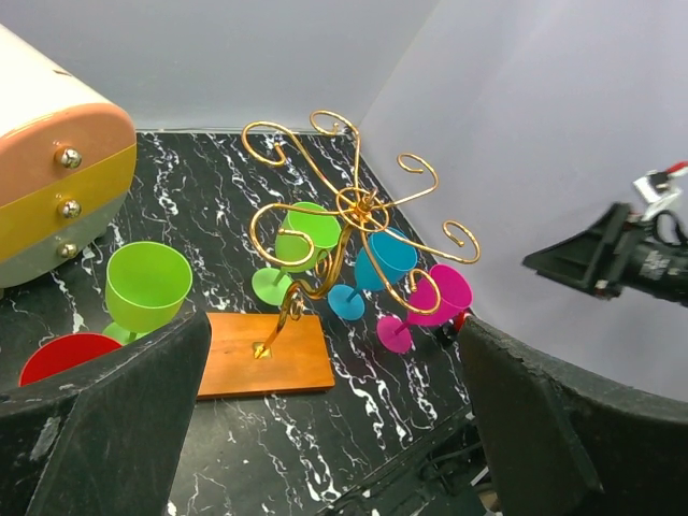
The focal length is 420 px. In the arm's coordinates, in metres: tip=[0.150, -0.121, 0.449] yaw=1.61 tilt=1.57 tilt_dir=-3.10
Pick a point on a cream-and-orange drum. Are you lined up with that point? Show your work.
Cream-and-orange drum: at (68, 142)
Spot straight below the gripper: (135, 510)
Gap right in the image ≈ -0.177 m
Gap up in the image ≈ 0.272 m
Image right, in the arm's axes = (cos(yaw), sin(yaw)) = (cos(1.61), sin(1.61)) = (-0.039, 0.999)
Image up, in the arm's axes = (-sin(yaw), cos(yaw)) = (-0.999, -0.039)
Move = gap right × image right + gap up × image up = -0.177 × (-0.039, 0.999) + 0.272 × (-0.999, -0.039) = (-0.265, -0.187) m
Goal = tip + move = (0.150, -0.121) + (-0.265, -0.187) = (-0.115, -0.308) m
Distance to move = √((-0.265)² + (-0.187)²) = 0.324 m
Lined up (within 0.02 m)? 0.324 ≥ 0.02, so no
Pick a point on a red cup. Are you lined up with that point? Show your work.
Red cup: at (62, 354)
Spot straight below the gripper: (135, 510)
Gap right in the image ≈ -0.110 m
Gap up in the image ≈ 0.090 m
Image right, in the arm's axes = (cos(yaw), sin(yaw)) = (cos(1.61), sin(1.61)) = (-0.039, 0.999)
Image up, in the arm's axes = (-sin(yaw), cos(yaw)) = (-0.999, -0.039)
Move = gap right × image right + gap up × image up = -0.110 × (-0.039, 0.999) + 0.090 × (-0.999, -0.039) = (-0.086, -0.113) m
Goal = tip + move = (0.150, -0.121) + (-0.086, -0.113) = (0.064, -0.234) m
Distance to move = √((-0.086)² + (-0.113)²) = 0.142 m
Lined up (within 0.02 m)? 0.142 ≥ 0.02, so no
